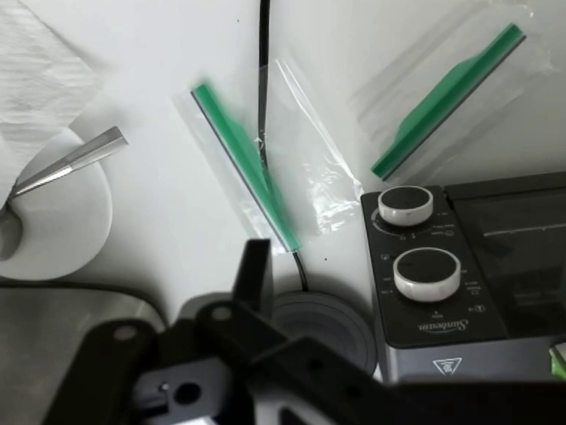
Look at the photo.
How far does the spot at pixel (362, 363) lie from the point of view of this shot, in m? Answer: Approx. 0.531 meters
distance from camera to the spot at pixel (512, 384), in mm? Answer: Approx. 94 millimeters
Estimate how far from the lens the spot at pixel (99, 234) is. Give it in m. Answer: Approx. 0.510 meters
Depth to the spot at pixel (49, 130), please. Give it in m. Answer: Approx. 0.475 meters
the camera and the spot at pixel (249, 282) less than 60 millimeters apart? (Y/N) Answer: N
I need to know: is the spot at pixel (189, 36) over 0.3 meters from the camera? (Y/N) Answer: Y
